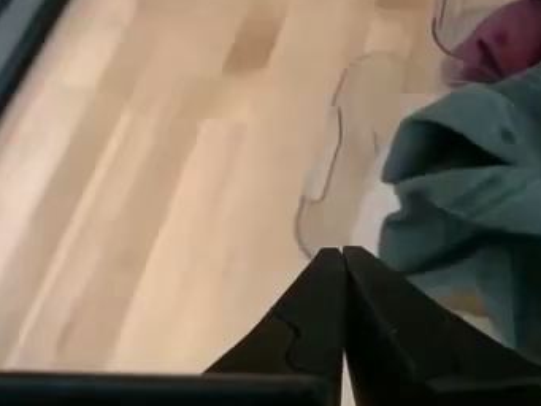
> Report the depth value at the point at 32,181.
20.6 in
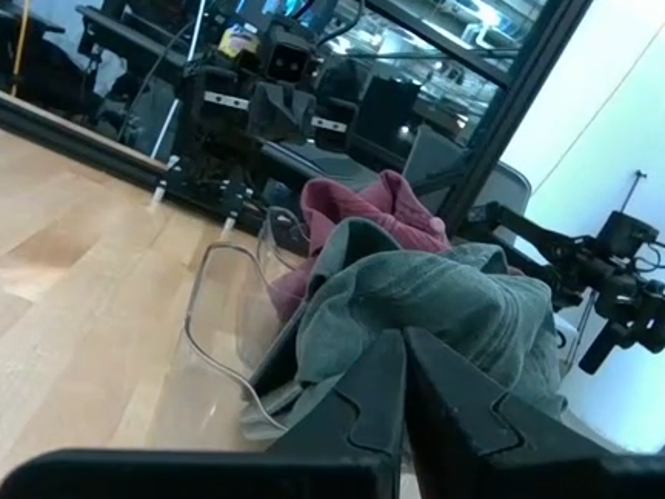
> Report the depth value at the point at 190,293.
20.4 in
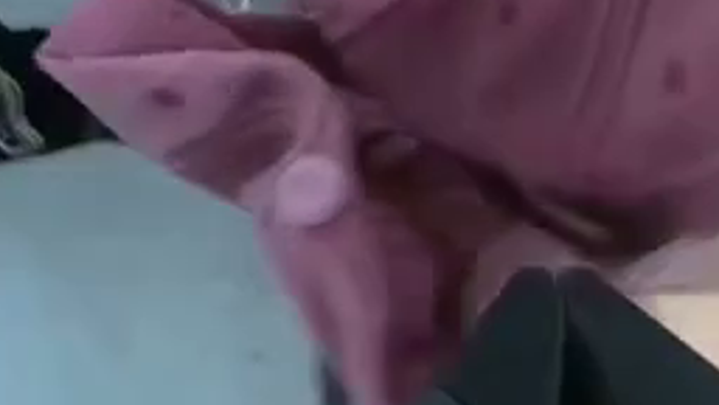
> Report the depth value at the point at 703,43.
8.4 in
